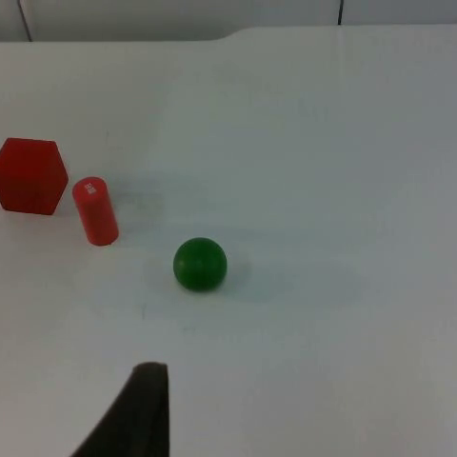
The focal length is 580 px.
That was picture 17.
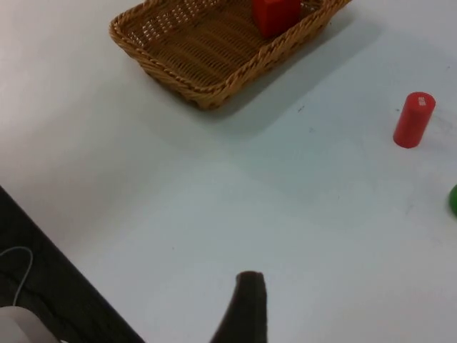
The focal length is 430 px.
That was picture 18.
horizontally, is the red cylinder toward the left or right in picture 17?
Left
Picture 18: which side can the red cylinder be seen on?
Right
